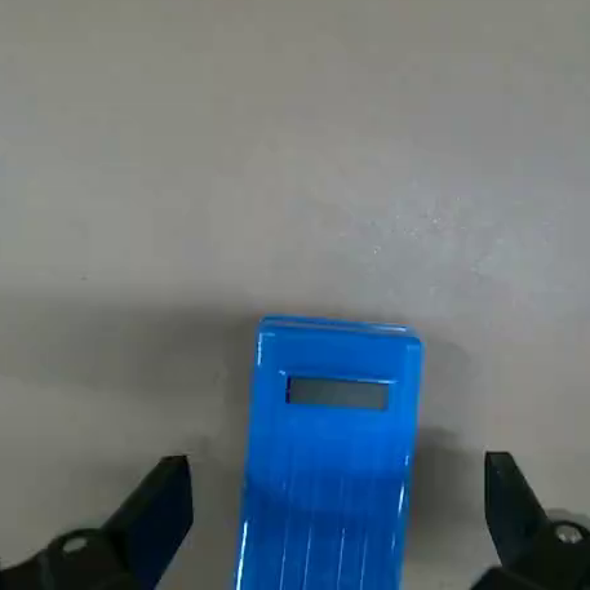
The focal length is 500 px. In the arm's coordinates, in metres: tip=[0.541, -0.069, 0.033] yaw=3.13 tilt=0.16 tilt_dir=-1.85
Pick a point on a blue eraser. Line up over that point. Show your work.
Blue eraser: at (331, 449)
Going straight down, the gripper lands at: (342, 457)
Error right in the image ≈ -0.003 m
Error up in the image ≈ 0.004 m
Image right, in the arm's axes = (cos(yaw), sin(yaw)) = (cos(3.13), sin(3.13)) = (-1.000, 0.012)
Image up, in the arm's axes = (-sin(yaw), cos(yaw)) = (-0.012, -1.000)
Move = error right · image right + error up · image up = -0.003 · (-1.000, 0.012) + 0.004 · (-0.012, -1.000) = (0.003, -0.004) m
Goal = tip + move = (0.541, -0.069) + (0.003, -0.004) = (0.544, -0.073) m
Distance to move = √(0.003² + (-0.004)²) = 0.005 m
Lined up before moving (within 0.02 m)? 0.005 < 0.02, so yes
